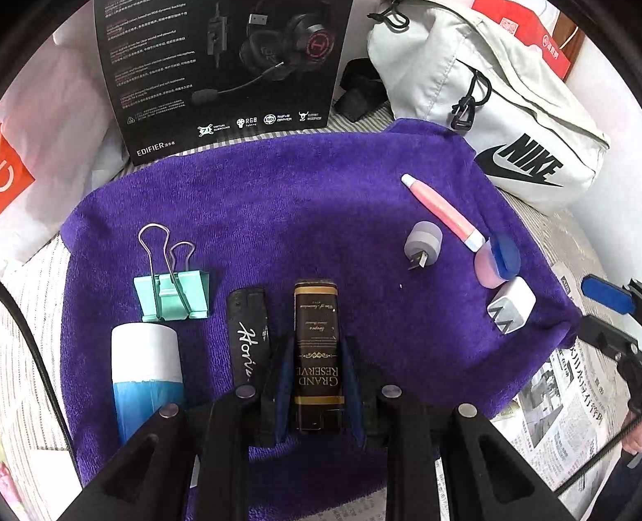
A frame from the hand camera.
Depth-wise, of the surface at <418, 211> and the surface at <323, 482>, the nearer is the surface at <323, 482>.
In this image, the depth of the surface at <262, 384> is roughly 84 millimeters.
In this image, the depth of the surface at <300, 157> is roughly 176 millimeters.
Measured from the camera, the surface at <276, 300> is 137 millimeters away.
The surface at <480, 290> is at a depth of 161 millimeters.
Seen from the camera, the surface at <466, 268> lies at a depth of 170 millimeters.
